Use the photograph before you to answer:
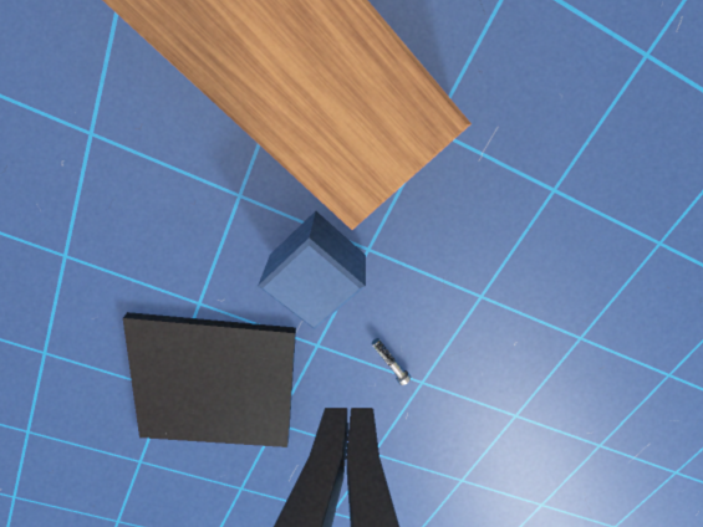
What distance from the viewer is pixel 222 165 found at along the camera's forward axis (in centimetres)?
16.5

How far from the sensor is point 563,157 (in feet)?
0.522

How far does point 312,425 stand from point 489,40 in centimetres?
17.7

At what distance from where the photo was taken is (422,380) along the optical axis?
8.26 inches

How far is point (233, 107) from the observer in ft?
0.406

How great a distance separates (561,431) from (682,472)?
0.077m

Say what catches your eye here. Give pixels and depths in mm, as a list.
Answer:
- block [273, 45]: 116 mm
- tile [210, 379]: 206 mm
- bolt [391, 362]: 199 mm
- cube [314, 271]: 155 mm

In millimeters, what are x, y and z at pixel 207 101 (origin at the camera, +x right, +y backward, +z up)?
(-46, -155, 52)

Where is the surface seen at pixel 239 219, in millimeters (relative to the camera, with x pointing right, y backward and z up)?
(-40, -174, 16)

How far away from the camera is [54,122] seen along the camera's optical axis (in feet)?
0.525

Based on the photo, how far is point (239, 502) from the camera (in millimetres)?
252

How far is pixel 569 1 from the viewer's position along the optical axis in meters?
0.136

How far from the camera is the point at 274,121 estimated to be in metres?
0.125

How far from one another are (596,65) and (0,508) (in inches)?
13.21
